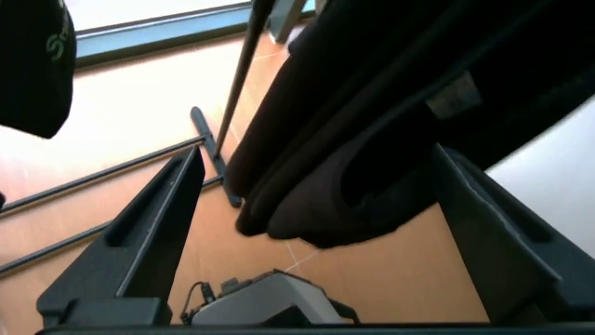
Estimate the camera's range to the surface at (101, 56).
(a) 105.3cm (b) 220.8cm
a

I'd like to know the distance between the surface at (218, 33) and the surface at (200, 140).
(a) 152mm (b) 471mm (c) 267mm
b

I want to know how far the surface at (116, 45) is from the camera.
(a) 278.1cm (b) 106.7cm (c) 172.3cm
b

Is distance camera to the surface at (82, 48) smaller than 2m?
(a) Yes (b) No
a

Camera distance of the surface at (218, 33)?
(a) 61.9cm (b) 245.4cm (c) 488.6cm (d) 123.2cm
d

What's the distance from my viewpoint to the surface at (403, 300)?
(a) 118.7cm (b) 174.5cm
a

